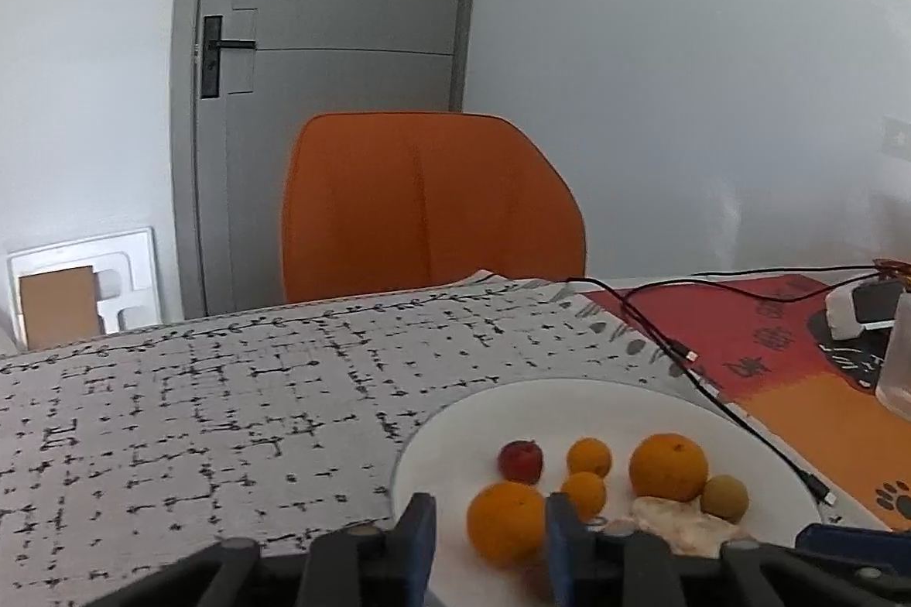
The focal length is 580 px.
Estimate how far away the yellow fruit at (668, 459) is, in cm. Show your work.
True size ~ 3.4 cm
Edges: (668, 433), (668, 498)
Size in the image = 498 - 433 = 65 px
Distance = focal length * true size / size in the image = 580 * 3.4 / 65 = 30.3 cm
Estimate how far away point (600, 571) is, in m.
0.098
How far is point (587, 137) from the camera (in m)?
1.232
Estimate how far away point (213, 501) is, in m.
0.264
